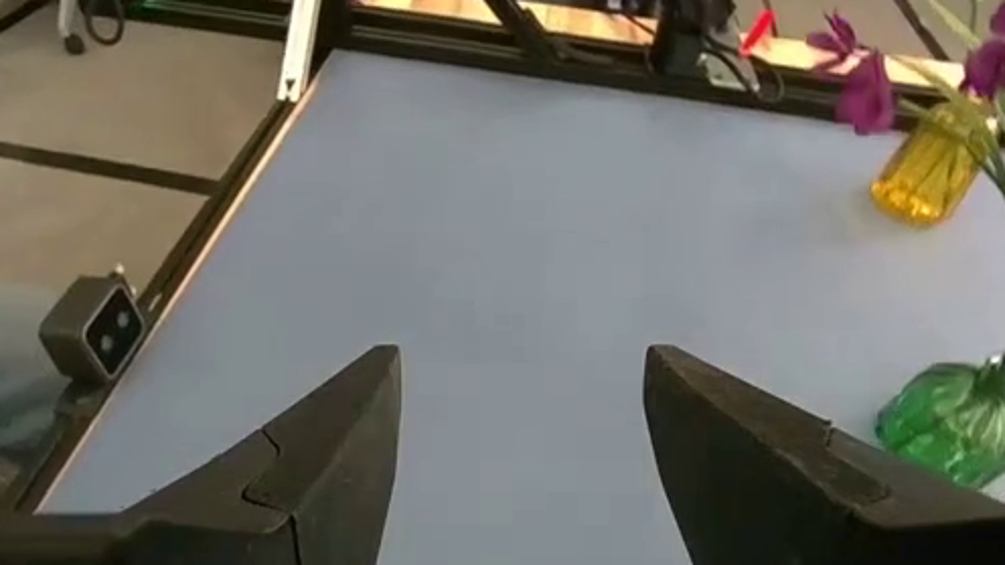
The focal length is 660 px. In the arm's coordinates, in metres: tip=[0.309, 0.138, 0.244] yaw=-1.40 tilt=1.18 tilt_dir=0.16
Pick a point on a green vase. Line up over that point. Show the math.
Green vase: pixel (955, 424)
Spot straight below the gripper: below the picture
Offset right in the picture ≈ 0.259 m
Offset up in the picture ≈ 0.136 m
Picture right, in the arm's axes = (cos(yaw), sin(yaw)) = (cos(-1.40), sin(-1.40)) = (0.170, -0.985)
Picture up, in the arm's axes = (-sin(yaw), cos(yaw)) = (0.985, 0.170)
Move = offset right × picture right + offset up × picture up = 0.259 × (0.170, -0.985) + 0.136 × (0.985, 0.170) = (0.178, -0.232) m
Goal = tip + move = (0.309, 0.138) + (0.178, -0.232) = (0.487, -0.094) m
Length of the move = √(0.178² + (-0.232)²) = 0.292 m
Lined up to begin with (within 0.02 m)? 0.292 ≥ 0.02, so no
